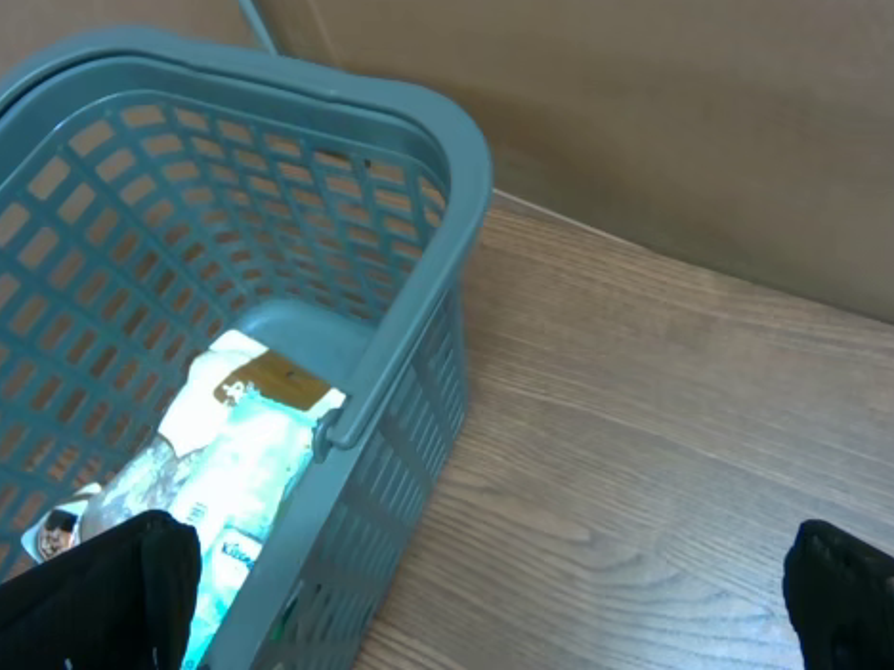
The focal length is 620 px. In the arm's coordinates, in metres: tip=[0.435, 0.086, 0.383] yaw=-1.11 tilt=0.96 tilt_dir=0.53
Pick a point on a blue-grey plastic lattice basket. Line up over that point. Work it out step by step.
Blue-grey plastic lattice basket: pixel (184, 189)
Where the gripper would land: (534, 641)
Error right in the image ≈ -0.233 m
Error up in the image ≈ 0.278 m
Image right, in the arm's axes = (cos(yaw), sin(yaw)) = (cos(-1.11), sin(-1.11)) = (0.445, -0.896)
Image up, in the arm's axes = (-sin(yaw), cos(yaw)) = (0.896, 0.445)
Move = error right × image right + error up × image up = -0.233 × (0.445, -0.896) + 0.278 × (0.896, 0.445) = (0.145, 0.332) m
Target = tip + move = (0.435, 0.086) + (0.145, 0.332) = (0.580, 0.418) m
Length of the move = √(0.145² + 0.332²) = 0.362 m
Lined up already (within 0.02 m)? 0.362 ≥ 0.02, so no
